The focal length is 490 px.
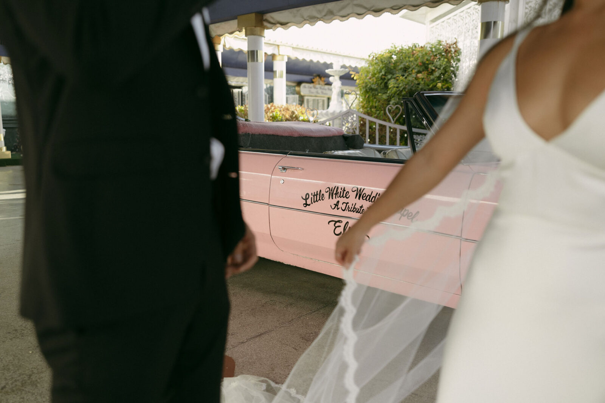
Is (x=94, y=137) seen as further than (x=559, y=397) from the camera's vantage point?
No

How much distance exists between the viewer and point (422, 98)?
270 centimetres

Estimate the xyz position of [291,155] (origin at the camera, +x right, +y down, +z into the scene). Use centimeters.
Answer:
(-7, -29, 310)

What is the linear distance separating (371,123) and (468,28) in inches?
112

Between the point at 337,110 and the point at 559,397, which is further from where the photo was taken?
the point at 337,110

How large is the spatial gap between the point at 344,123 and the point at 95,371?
26.3 feet

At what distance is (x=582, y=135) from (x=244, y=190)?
2.62 m

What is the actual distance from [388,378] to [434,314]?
243 mm

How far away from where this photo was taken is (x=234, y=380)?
6.67 ft

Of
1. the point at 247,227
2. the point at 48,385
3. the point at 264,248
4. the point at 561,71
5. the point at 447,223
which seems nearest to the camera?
the point at 561,71

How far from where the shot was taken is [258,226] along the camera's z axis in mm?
3199

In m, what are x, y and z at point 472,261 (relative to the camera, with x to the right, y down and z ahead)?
(0.35, 0.12, 1.02)

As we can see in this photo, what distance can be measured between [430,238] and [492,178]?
0.89ft

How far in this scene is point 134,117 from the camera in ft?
2.43

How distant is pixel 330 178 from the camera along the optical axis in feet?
9.07

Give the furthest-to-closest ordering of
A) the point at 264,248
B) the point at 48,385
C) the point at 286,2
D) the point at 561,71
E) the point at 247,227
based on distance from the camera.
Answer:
1. the point at 286,2
2. the point at 264,248
3. the point at 48,385
4. the point at 247,227
5. the point at 561,71

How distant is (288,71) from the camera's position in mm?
16344

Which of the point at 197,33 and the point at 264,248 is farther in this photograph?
the point at 264,248

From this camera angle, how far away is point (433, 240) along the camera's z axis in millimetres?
1571

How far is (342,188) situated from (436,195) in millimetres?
1123

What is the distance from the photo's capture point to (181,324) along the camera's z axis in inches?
32.7

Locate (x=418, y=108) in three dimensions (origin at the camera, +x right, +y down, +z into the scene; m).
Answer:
(0.64, -0.51, 2.73)

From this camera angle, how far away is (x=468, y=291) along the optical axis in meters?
1.01
